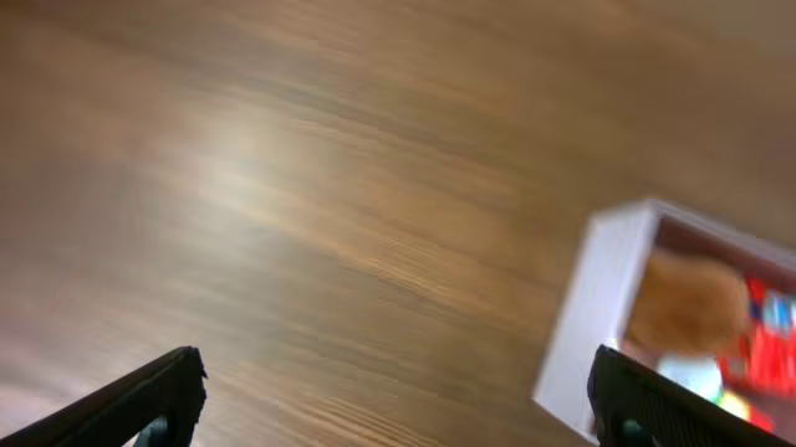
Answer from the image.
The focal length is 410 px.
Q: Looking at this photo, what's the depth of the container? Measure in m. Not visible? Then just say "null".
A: approximately 0.326 m
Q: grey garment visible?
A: no
